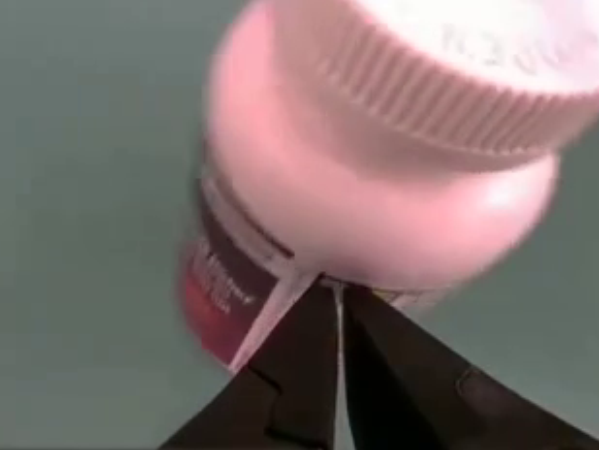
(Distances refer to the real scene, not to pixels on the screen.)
d(the spot at pixel (175, 53), the spot at pixel (355, 169)): 15.4cm.
the spot at pixel (192, 194) distance from viewpoint: 20.5cm.
deeper of the spot at pixel (568, 305) and the spot at pixel (510, 394): The spot at pixel (568, 305).
closer to camera (the spot at pixel (175, 53) vs the spot at pixel (355, 169)): The spot at pixel (355, 169).
camera range to the spot at pixel (157, 206): 20.0cm.
